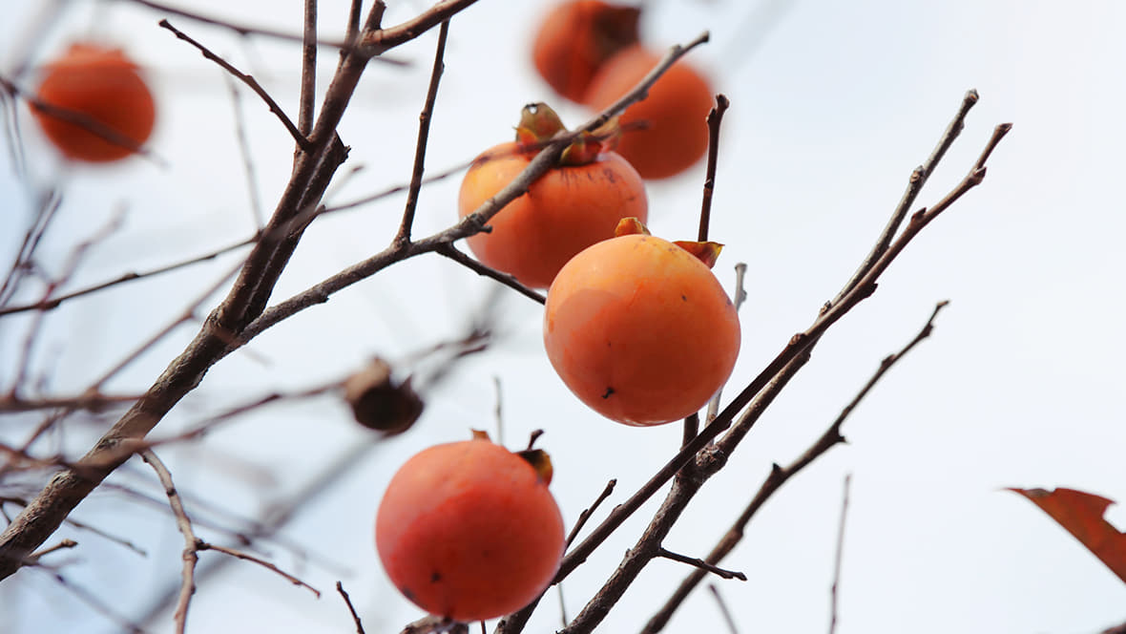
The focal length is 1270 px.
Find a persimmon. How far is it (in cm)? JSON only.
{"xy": [641, 328], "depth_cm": 42.7}
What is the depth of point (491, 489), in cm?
39.9
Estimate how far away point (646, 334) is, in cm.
42.7
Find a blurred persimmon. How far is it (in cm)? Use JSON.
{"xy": [656, 112], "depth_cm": 63.4}
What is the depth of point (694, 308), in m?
0.432
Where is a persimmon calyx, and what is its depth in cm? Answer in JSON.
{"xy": [552, 125], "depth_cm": 55.5}
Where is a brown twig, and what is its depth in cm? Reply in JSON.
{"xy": [424, 138], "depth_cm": 44.7}
